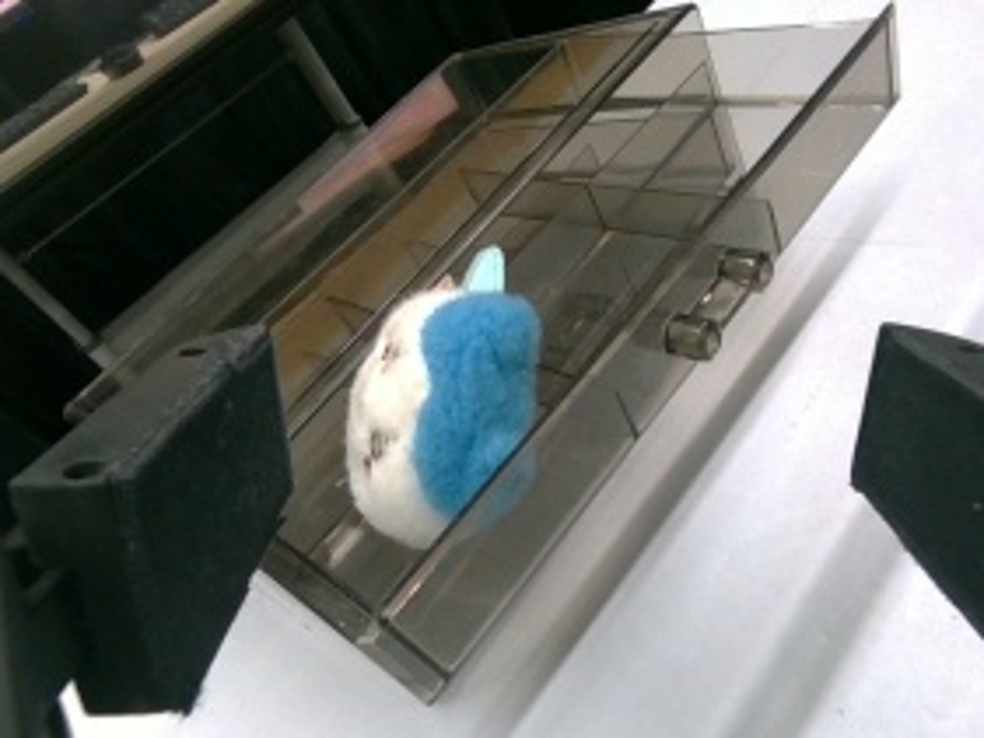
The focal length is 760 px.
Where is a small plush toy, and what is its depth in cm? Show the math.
Position in the image: (446, 375)
Endpoints: (354, 495), (523, 298)
Size in pixels = √((523 - 354)² + (495 - 298)²) = 260 px
Actual size ≈ 6.2 cm
Depth = focal length · actual size / size in pixels = 760 · 6.2 / 260 = 18.1 cm
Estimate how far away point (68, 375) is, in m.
1.484
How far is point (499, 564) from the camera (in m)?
0.162
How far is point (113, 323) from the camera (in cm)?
152.6
